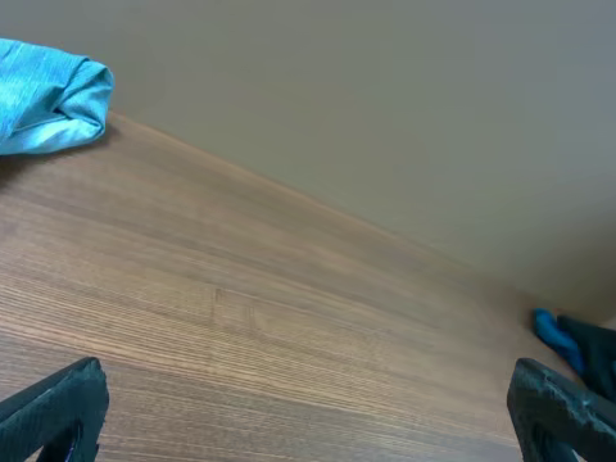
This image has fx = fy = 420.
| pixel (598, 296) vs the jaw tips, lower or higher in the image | Higher. |
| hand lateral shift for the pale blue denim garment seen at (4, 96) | Left by 0.260 metres. |
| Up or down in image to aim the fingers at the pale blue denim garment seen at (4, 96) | Up. |
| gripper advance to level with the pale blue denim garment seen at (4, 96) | 0.292 metres. |
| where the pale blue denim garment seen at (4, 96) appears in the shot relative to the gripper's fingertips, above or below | Above. |
